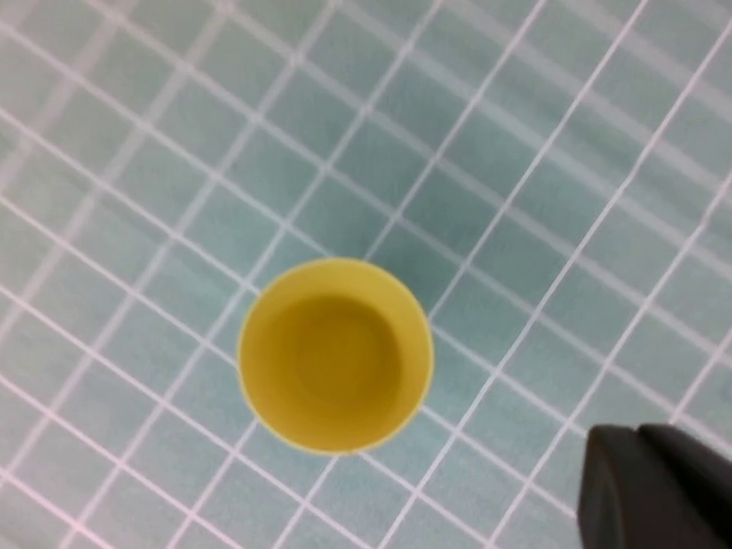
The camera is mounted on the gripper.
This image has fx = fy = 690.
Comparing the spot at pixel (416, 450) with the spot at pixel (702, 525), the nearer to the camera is the spot at pixel (702, 525).
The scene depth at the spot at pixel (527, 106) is 38.9 cm.
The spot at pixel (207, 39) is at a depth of 38.8 cm.
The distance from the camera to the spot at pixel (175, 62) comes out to 38.7 cm.
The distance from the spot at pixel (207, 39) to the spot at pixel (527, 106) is 18.3 cm.
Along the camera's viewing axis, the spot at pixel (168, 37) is 38.9 cm out.
